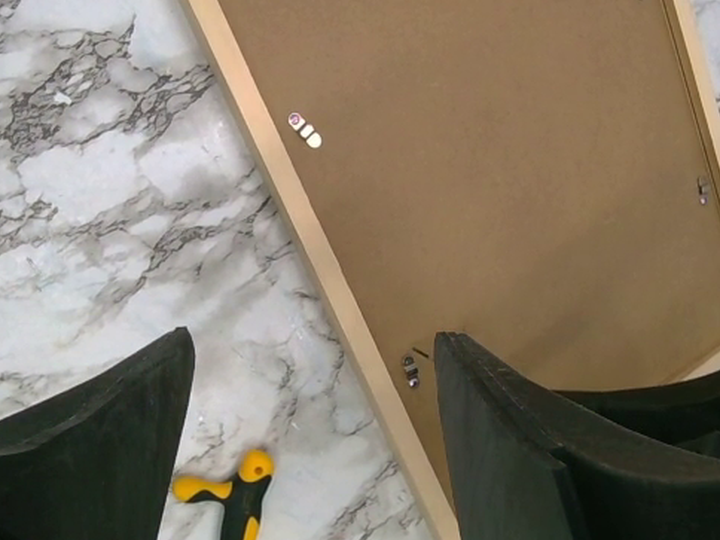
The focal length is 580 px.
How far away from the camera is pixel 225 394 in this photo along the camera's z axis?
0.34 meters

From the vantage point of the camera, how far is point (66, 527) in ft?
0.25

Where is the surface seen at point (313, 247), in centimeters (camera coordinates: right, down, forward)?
(-2.7, -1.3, 33.2)

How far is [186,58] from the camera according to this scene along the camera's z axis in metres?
0.32

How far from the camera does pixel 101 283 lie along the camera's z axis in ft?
1.01

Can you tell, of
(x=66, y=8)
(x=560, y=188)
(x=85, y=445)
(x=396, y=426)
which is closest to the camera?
(x=85, y=445)

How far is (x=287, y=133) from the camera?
33.0 centimetres

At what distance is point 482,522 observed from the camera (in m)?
0.11

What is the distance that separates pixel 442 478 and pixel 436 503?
0.02 m

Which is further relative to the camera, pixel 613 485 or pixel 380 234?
pixel 380 234

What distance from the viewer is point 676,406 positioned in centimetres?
25.7

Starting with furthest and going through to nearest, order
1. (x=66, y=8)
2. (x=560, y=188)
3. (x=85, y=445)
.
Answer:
(x=560, y=188)
(x=66, y=8)
(x=85, y=445)

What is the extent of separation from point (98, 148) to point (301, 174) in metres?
0.11

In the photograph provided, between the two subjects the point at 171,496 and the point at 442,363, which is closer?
the point at 442,363

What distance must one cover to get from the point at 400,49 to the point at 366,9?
31 millimetres

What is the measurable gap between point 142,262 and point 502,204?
0.23 m

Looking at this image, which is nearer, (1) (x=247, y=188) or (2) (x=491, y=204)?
(1) (x=247, y=188)

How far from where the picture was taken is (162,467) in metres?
0.12

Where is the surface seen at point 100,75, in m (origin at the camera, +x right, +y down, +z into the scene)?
(-0.136, -0.102, 0.301)

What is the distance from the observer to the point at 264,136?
31.6 cm

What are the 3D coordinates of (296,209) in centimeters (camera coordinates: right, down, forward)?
(-3.6, -3.4, 32.6)

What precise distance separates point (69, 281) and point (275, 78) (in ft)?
0.52

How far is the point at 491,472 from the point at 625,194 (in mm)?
379
